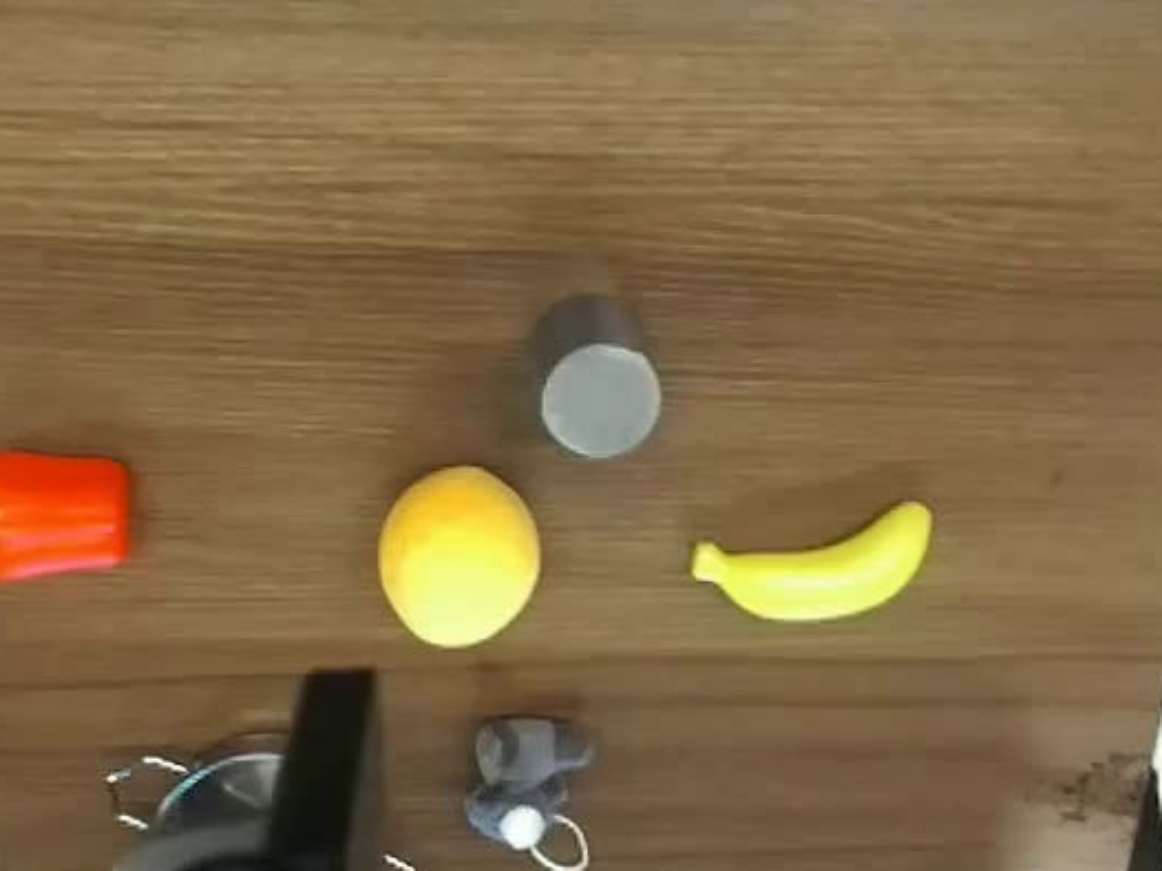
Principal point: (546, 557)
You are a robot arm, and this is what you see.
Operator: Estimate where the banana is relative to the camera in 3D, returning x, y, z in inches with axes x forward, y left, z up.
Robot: 26.4, -4.5, -0.2
